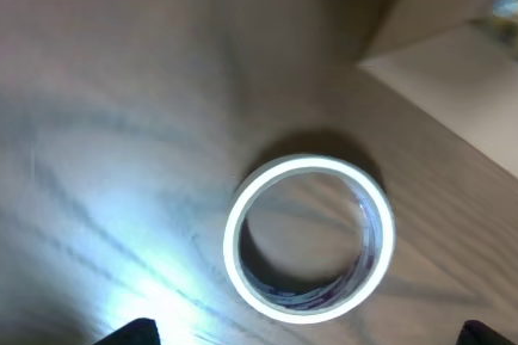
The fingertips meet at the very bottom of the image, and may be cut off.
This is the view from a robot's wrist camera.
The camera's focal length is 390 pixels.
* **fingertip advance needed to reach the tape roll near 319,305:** 10 centimetres
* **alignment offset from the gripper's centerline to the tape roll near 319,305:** right by 1 centimetre, then down by 7 centimetres
